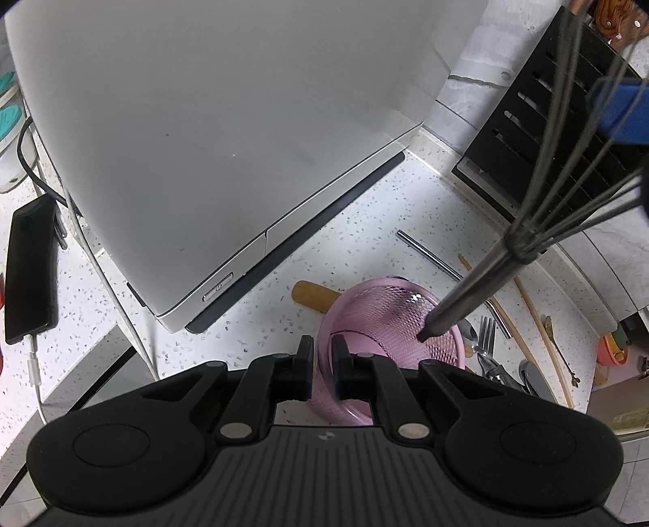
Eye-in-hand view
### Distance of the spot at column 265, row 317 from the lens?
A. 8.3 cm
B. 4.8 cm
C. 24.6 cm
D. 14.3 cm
C.

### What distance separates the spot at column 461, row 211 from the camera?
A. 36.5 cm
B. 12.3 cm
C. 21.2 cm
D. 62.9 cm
A.

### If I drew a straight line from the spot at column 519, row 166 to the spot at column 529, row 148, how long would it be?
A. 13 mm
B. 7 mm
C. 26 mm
C.

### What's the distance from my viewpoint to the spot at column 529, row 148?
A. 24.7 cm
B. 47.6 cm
A.

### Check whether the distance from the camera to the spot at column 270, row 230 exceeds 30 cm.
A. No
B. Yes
A.

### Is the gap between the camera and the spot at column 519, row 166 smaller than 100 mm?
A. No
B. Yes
A.

